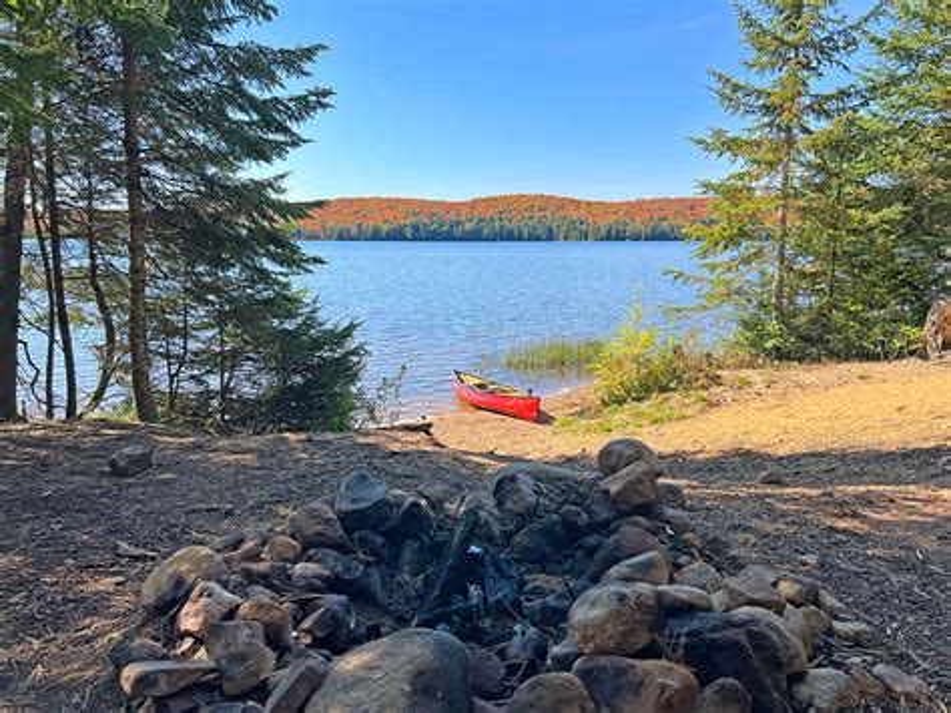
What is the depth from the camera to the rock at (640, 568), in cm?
247.9
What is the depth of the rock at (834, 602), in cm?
269.3
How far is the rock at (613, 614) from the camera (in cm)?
211.3
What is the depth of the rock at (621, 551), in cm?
274.8
